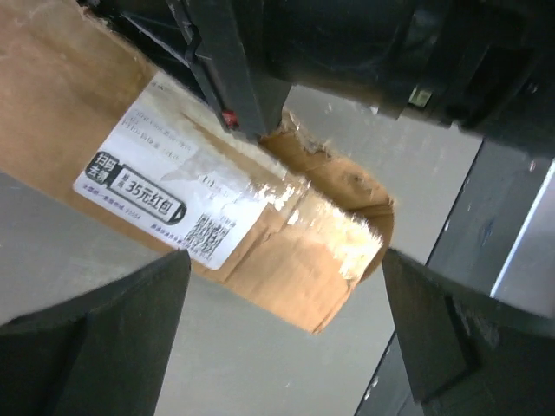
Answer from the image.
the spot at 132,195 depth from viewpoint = 5.8 inches.
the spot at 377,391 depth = 15.0 inches.
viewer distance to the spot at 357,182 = 7.9 inches.
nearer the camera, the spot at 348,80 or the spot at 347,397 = The spot at 348,80.
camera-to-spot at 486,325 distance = 2.7 inches.
